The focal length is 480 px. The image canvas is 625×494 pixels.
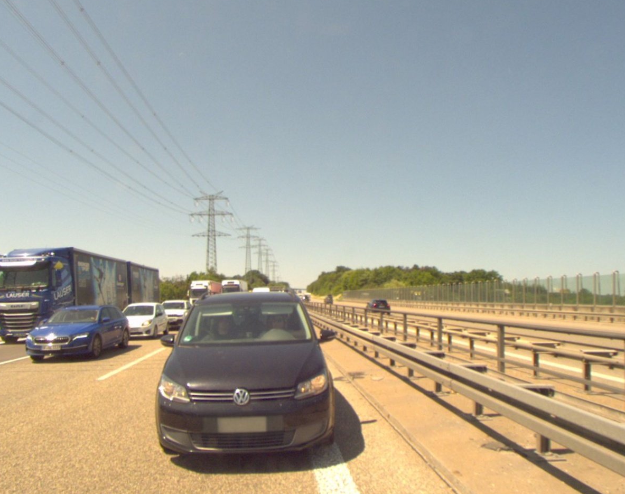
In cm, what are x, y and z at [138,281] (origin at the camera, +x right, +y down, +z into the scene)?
(-1124, 222, 2952)

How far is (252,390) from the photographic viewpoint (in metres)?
4.06

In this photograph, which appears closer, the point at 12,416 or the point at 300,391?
the point at 300,391

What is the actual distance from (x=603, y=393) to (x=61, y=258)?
18727mm

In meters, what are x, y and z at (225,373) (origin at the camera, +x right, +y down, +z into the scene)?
(-0.87, 1.22, 4.49)

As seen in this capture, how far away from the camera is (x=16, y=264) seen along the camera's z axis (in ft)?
57.3

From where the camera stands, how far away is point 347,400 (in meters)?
7.46

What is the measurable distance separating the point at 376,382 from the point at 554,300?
36.6 meters

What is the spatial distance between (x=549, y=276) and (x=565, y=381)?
37400 millimetres

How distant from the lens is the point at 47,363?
12284 millimetres

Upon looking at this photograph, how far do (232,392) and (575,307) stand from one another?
41.4 m

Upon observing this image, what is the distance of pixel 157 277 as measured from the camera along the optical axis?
113ft

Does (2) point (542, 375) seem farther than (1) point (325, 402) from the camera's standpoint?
Yes

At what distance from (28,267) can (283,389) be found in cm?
1685

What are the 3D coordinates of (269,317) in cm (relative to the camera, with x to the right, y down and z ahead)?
(-55, 84, 561)

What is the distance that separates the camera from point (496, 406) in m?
4.12

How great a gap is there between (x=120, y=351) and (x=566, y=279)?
37.8m

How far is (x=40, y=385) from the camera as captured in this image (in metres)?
9.08

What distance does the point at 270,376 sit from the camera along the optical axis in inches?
174

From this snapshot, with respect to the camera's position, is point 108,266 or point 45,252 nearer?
point 45,252

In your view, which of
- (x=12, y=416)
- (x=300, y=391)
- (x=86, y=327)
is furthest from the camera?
(x=86, y=327)

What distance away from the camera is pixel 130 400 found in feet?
24.9

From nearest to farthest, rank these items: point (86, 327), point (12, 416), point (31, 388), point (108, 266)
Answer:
1. point (12, 416)
2. point (31, 388)
3. point (86, 327)
4. point (108, 266)
